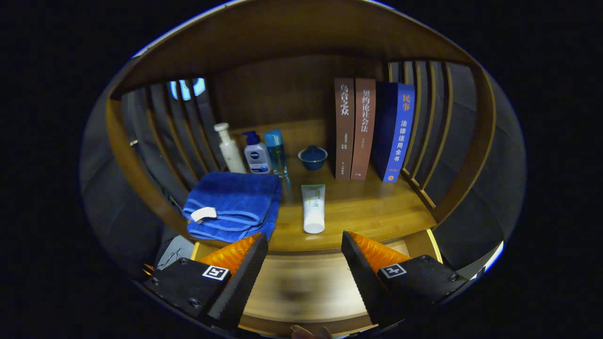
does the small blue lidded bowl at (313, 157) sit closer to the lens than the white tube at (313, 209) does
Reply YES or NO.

NO

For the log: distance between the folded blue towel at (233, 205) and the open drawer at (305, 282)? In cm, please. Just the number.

25.3

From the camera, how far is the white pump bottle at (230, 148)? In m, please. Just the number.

0.342

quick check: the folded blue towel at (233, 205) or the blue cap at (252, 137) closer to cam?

folded blue towel

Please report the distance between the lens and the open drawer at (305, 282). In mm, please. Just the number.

266

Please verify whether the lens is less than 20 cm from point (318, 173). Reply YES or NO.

NO

